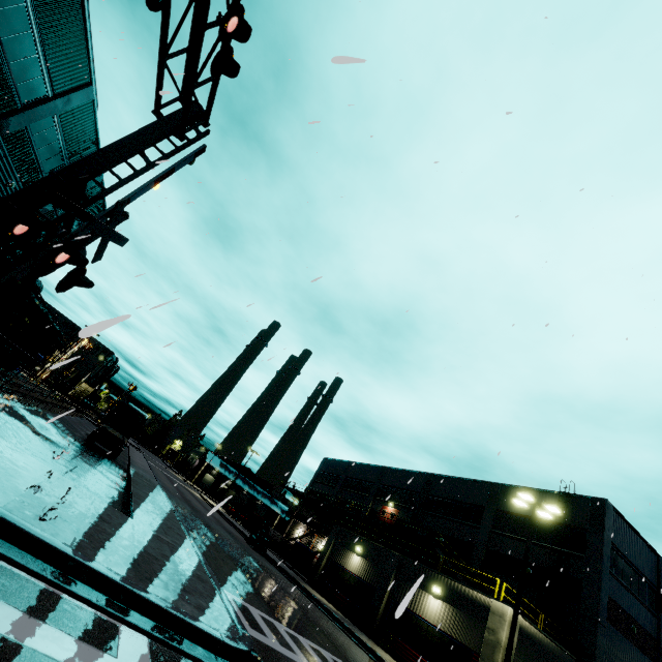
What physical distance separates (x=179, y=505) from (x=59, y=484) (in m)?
18.3

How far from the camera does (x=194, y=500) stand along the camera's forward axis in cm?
3884

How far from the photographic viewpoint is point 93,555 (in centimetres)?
570

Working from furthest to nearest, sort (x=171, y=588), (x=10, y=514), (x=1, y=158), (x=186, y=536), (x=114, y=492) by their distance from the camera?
(x=1, y=158) → (x=114, y=492) → (x=186, y=536) → (x=171, y=588) → (x=10, y=514)

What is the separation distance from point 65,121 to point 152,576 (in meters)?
25.1

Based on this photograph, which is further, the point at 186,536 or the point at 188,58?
the point at 186,536

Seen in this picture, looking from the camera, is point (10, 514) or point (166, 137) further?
point (166, 137)

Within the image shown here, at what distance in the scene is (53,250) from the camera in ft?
18.8

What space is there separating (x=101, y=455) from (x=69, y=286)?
2212 cm

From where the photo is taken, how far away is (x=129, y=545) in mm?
7434

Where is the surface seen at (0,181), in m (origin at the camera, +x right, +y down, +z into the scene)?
(-19.30, -8.73, 19.33)

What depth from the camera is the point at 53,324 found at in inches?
1016

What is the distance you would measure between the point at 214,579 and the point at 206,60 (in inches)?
516

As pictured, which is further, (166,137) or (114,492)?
(114,492)

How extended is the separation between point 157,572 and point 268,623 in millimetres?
5259

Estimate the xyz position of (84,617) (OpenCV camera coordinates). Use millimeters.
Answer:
(-3360, 3895, 4508)

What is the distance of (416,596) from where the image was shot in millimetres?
20453

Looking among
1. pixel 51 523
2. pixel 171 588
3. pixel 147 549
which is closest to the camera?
pixel 51 523

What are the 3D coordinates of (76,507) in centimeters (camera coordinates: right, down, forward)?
(-577, 399, 750)

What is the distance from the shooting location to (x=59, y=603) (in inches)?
175

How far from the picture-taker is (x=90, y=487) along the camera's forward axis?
41.5 ft

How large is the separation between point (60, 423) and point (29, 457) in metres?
18.8

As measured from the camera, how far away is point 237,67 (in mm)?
7145
